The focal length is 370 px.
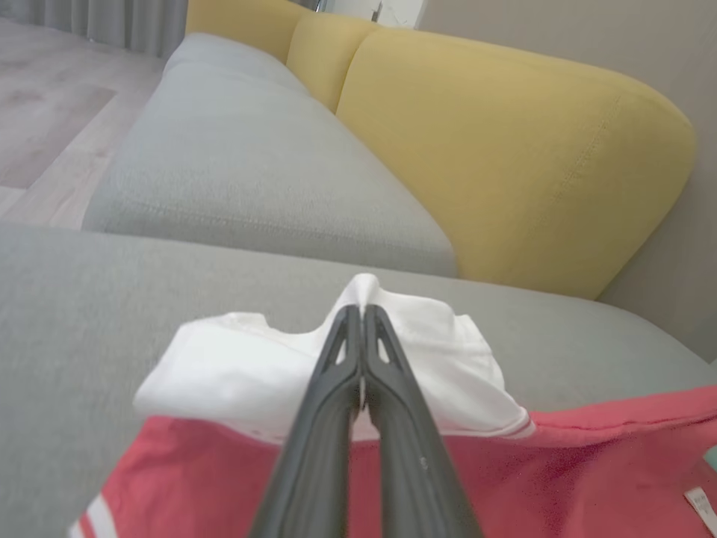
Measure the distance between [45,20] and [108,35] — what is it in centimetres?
41.9

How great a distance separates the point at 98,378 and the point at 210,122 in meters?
0.602

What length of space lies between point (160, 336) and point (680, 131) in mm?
777

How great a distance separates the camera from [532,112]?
2.029 ft

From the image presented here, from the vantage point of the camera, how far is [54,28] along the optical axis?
8.756ft

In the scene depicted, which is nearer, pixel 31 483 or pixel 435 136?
pixel 31 483

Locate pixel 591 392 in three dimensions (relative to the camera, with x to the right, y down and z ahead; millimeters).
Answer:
(208, 110, 315)

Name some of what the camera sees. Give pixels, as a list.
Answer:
- sleeve [240,366]

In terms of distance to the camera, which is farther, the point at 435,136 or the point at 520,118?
the point at 435,136

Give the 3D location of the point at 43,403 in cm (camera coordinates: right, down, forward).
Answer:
(-14.8, 6.3, 16.3)

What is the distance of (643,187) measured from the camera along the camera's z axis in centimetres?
58.8

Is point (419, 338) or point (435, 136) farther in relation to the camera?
point (435, 136)

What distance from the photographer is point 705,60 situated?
2.106ft

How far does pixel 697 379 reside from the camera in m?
0.435

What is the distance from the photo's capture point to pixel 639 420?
0.200 metres

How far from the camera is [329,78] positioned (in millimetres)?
1559

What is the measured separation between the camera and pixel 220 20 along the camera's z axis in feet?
7.541

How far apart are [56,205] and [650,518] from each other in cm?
124.1
